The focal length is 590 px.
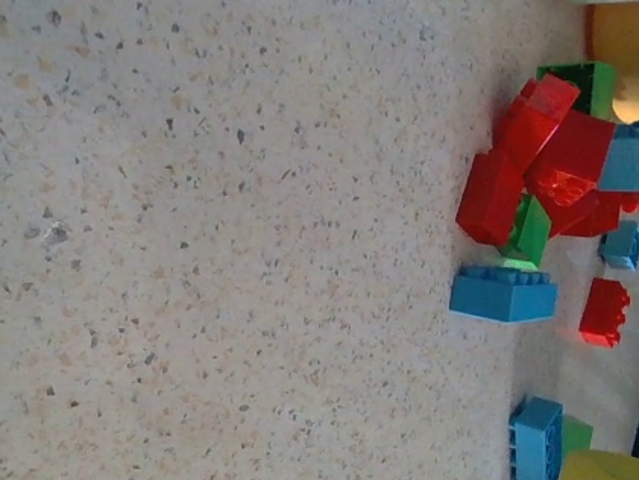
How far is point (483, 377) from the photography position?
35.9cm

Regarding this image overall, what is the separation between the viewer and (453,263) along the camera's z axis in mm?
311

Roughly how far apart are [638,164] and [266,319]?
0.272 m

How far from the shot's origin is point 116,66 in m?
0.150

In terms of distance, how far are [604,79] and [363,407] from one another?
238mm

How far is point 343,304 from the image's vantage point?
0.241m

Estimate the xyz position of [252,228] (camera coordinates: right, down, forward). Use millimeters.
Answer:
(-22, -4, 196)

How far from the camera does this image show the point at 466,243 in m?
0.320

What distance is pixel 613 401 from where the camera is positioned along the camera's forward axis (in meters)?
0.622

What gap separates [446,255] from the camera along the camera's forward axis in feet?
0.998

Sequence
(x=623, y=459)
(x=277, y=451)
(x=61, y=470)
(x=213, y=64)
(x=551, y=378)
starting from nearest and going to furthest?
(x=623, y=459), (x=61, y=470), (x=213, y=64), (x=277, y=451), (x=551, y=378)

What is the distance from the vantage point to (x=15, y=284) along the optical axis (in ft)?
0.445

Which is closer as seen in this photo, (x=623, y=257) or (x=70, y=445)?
(x=70, y=445)

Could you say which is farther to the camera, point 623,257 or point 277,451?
point 623,257

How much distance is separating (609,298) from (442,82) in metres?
0.302

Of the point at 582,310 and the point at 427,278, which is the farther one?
the point at 582,310

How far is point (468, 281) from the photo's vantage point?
308 mm

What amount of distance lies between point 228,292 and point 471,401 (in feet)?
0.696

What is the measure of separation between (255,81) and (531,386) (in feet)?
1.087

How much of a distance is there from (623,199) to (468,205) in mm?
278

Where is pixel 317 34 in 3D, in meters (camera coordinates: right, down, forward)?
(-0.001, -0.072, 0.210)

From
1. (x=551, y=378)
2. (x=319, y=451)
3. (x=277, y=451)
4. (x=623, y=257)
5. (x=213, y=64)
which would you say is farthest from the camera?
(x=623, y=257)

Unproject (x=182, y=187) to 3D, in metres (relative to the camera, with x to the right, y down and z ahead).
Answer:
(-0.040, -0.015, 0.172)
